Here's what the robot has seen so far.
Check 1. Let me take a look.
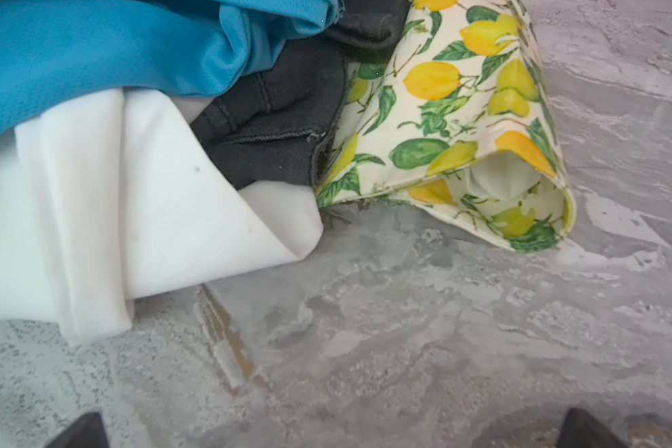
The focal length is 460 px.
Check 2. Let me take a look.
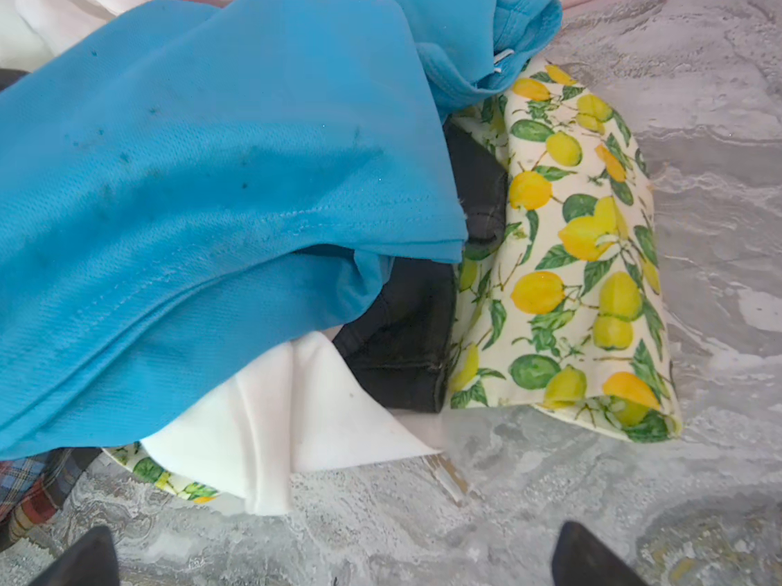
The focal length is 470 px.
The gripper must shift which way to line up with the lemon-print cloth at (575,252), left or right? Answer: Right
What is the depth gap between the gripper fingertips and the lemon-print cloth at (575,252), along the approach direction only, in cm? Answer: ~15 cm
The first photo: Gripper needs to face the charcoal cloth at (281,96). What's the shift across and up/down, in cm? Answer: Left 2 cm; up 2 cm
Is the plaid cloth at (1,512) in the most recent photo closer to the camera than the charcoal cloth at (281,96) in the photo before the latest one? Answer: No
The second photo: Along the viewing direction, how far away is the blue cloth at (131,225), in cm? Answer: ~16 cm
